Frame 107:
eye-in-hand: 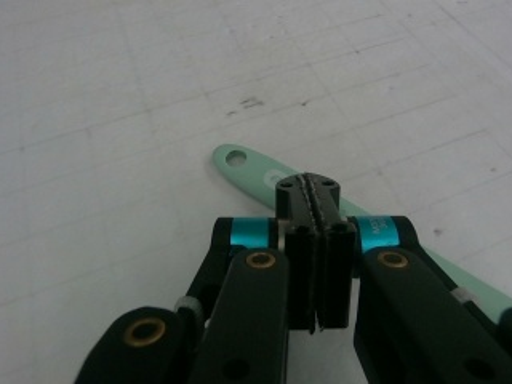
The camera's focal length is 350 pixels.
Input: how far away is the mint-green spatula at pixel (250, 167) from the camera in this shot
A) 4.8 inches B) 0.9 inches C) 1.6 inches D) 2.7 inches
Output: A) 4.8 inches
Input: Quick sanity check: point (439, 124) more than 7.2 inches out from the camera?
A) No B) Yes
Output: A) No
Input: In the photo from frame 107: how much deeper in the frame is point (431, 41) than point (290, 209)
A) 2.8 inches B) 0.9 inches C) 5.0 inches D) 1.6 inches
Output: A) 2.8 inches
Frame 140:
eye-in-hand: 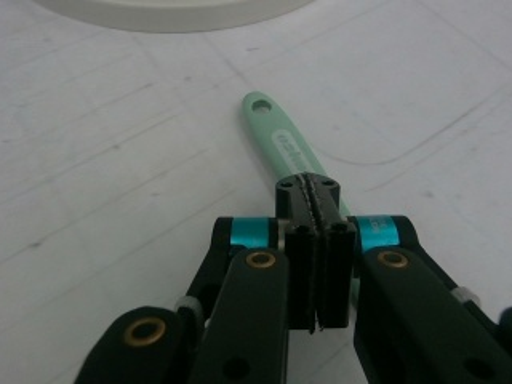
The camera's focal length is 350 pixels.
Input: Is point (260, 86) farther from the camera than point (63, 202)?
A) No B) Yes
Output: B) Yes
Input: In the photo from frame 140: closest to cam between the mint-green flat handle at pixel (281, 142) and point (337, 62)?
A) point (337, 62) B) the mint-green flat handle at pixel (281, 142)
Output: B) the mint-green flat handle at pixel (281, 142)
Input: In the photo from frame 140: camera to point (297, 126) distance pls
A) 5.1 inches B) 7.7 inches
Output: A) 5.1 inches
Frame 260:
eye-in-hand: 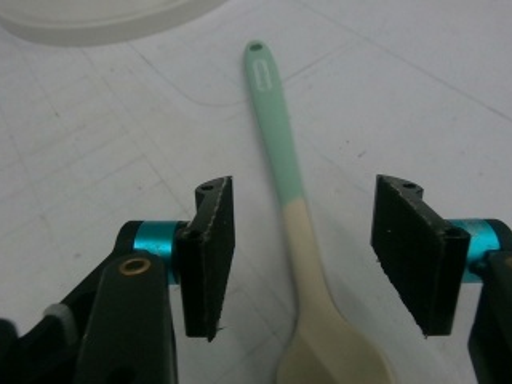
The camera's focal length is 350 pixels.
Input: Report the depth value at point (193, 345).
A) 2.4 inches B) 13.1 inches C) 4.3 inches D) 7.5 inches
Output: C) 4.3 inches
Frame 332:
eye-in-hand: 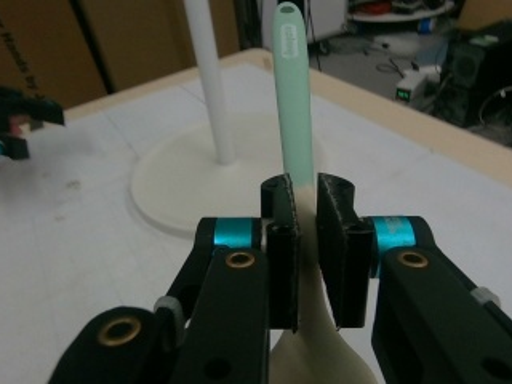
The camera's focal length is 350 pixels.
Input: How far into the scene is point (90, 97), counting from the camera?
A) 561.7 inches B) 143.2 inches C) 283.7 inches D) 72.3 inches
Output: D) 72.3 inches
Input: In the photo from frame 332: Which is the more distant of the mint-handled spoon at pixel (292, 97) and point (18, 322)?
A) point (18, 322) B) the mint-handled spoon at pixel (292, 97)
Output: A) point (18, 322)
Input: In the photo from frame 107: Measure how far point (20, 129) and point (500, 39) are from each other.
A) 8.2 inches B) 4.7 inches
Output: A) 8.2 inches
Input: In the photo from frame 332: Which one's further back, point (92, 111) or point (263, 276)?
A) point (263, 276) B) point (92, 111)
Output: B) point (92, 111)
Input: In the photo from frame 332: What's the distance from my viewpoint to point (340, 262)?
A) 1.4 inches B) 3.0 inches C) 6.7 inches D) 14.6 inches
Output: B) 3.0 inches
